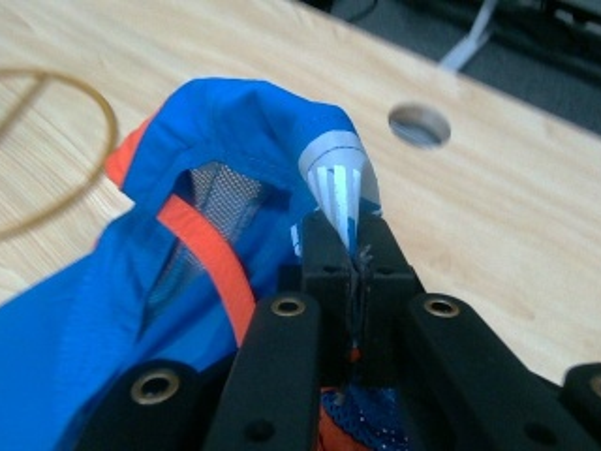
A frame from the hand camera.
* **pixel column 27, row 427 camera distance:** 16.9 cm.
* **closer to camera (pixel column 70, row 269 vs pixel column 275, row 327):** Pixel column 275, row 327.
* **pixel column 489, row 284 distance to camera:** 24.4 cm.
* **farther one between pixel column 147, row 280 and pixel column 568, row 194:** Pixel column 568, row 194.
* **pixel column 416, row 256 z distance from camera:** 25.0 cm.
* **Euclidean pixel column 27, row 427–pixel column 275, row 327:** 16.5 cm.
